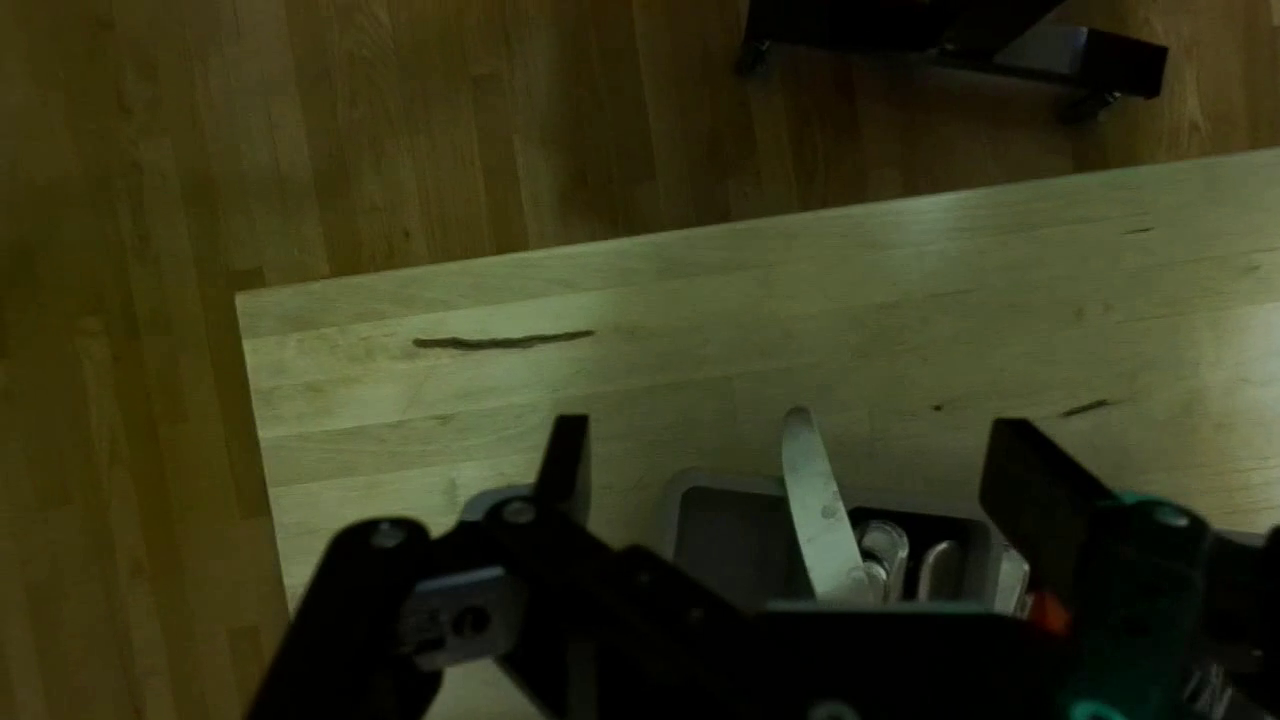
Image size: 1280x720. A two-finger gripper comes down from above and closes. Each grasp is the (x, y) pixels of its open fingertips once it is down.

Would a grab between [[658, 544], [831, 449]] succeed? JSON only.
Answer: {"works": true}

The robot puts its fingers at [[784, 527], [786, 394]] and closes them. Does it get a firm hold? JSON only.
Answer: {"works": false, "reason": "finger_hits_object"}

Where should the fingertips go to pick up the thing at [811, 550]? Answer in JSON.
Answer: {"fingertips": [[650, 550], [844, 467]]}

